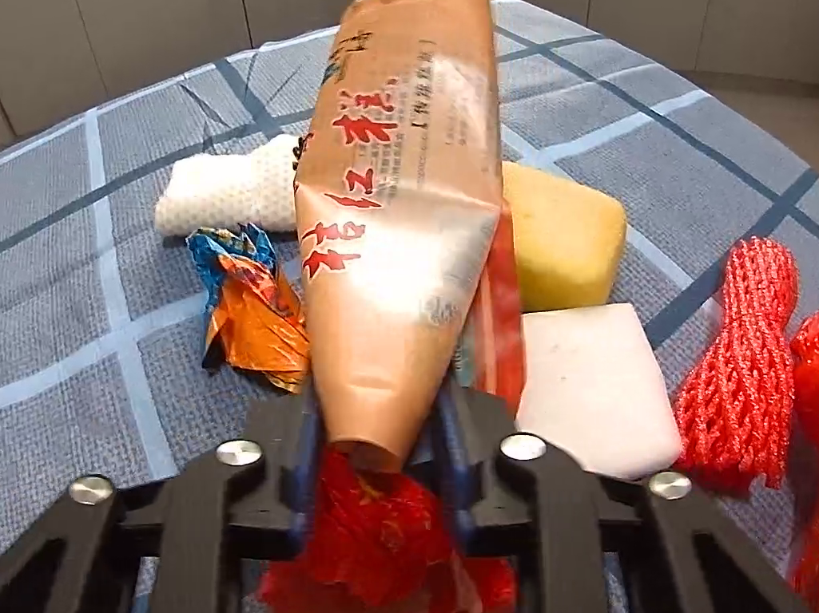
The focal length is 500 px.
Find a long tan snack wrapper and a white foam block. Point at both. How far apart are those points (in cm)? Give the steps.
Long tan snack wrapper: pixel (399, 189), depth ~ 11.1 cm
White foam block: pixel (594, 397), depth ~ 12.3 cm
Difference across the image ~ 7.9 cm
Depth difference = 12.3 - 11.1 = 1.2 cm
Total distance = sqrt(difference across the image**2 + depth difference**2) = sqrt(7.9**2 + 1.2**2) = 8.0 cm
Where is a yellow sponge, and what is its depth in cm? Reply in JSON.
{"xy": [567, 228], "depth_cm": 16.6}
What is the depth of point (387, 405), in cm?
8.9
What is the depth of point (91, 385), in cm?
16.1
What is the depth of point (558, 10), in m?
1.079
